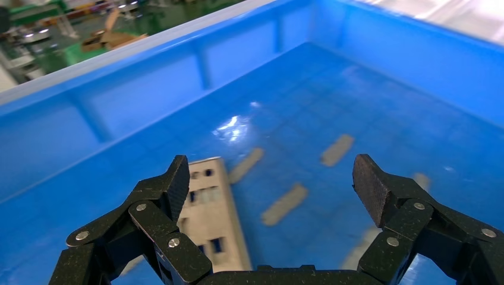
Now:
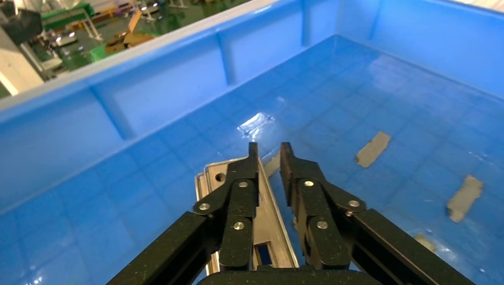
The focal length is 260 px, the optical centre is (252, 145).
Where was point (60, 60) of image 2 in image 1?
[32, 58]
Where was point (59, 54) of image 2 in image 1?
[31, 51]
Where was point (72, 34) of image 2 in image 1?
[45, 30]
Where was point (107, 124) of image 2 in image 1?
[83, 127]
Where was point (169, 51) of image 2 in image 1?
[145, 58]
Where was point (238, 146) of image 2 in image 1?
[212, 148]
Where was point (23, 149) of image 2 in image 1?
out of view
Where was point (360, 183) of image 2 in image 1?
[324, 181]
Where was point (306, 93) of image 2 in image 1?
[278, 98]
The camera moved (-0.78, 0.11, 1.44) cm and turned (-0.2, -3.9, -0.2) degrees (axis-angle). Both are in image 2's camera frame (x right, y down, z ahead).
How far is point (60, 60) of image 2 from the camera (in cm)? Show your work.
Same point in image 1: (32, 58)
Lens distortion: small
Without the rotation = (32, 58) rotated by (0.2, 3.9, 0.2) degrees = (61, 61)
Disparity in x = 61 - 60 = 1 px, too small to triangulate
Depth by eye ~ 240.0 cm
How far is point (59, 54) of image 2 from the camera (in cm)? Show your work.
Same point in image 1: (31, 51)
Lens distortion: small
Without the rotation = (31, 51) rotated by (0.2, 3.9, 0.2) degrees = (60, 54)
Disparity in x = 60 - 59 = 1 px, too small to triangulate
Depth by eye ~ 252.4 cm
